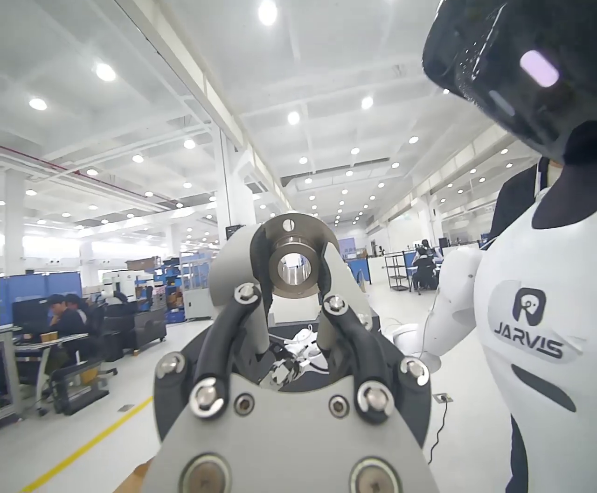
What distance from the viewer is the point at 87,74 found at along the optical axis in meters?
3.464

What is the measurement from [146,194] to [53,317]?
18.467 ft

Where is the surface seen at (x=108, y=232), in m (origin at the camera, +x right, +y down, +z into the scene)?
(-6.032, -0.582, 7.144)

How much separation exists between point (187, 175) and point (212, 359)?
7470 millimetres

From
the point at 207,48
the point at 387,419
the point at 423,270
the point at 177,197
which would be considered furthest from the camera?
the point at 177,197

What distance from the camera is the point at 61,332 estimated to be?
2.381 metres

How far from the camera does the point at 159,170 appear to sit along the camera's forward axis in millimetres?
6113

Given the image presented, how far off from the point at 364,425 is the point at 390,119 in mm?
6762

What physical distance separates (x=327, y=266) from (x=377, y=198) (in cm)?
880.6

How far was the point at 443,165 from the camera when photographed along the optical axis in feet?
23.691

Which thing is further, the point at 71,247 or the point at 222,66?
the point at 71,247

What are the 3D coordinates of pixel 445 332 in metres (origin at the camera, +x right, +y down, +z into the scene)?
(0.332, 0.177, 0.465)

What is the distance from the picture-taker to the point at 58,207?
6196 mm

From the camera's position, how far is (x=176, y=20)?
3100mm

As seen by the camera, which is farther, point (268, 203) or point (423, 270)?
point (268, 203)

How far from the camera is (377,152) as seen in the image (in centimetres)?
667.6

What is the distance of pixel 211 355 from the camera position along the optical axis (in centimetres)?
6.9

